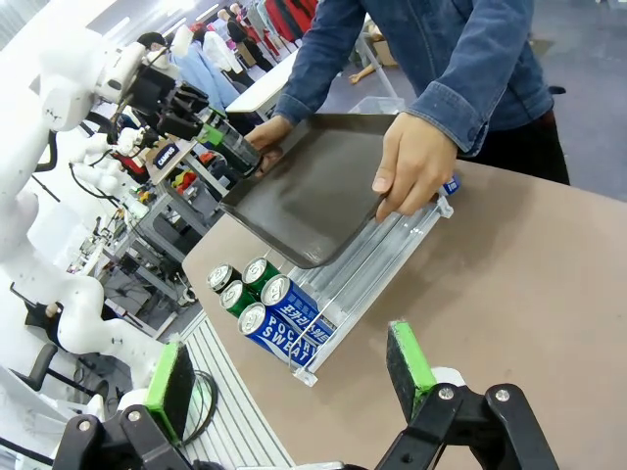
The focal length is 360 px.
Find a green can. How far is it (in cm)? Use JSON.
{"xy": [260, 269], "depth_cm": 55.9}
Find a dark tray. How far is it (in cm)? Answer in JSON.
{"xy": [314, 201], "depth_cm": 55.7}
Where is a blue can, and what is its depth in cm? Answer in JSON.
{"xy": [260, 325], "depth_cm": 47.9}
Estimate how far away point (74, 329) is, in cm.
74.4
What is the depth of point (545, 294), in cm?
40.4
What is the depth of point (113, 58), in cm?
41.3
